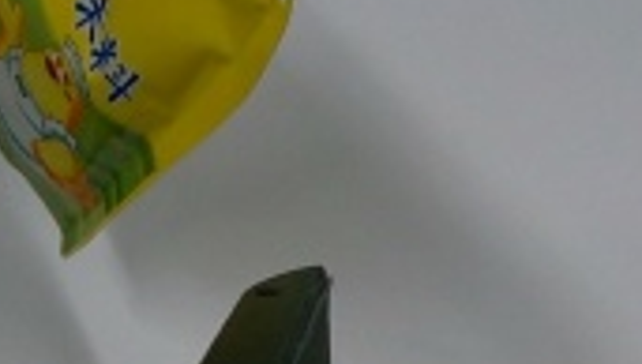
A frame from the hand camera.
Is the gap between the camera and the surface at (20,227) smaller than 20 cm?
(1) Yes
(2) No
(2)
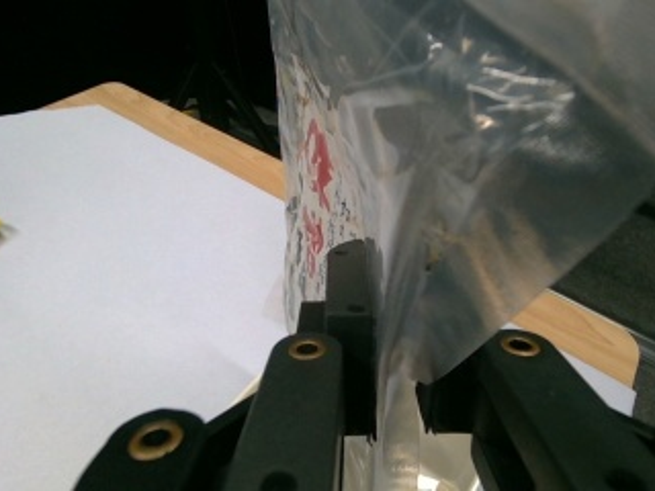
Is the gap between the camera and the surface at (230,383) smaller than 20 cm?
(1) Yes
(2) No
(2)
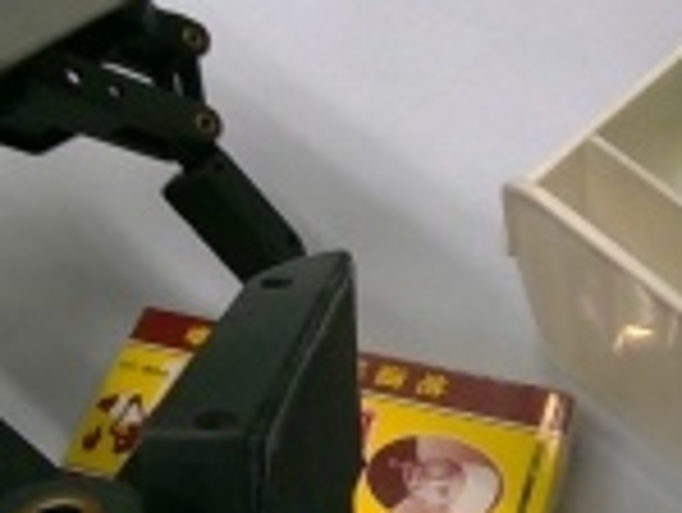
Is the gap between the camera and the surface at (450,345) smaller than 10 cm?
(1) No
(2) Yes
(1)
